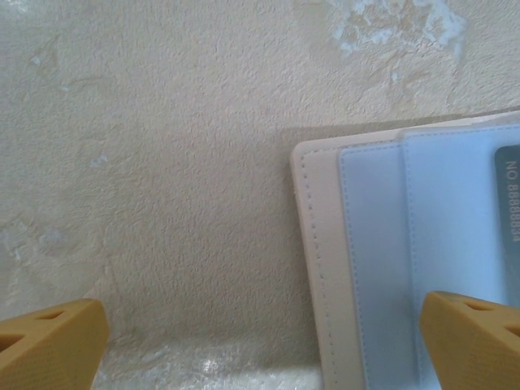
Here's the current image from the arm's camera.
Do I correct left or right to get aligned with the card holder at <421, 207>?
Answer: right
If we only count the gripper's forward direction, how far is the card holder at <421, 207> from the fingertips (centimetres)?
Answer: 1.6
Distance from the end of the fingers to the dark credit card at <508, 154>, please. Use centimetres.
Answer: 8.8
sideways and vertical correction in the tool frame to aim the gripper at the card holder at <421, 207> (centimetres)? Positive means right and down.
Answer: 4.9, -2.6
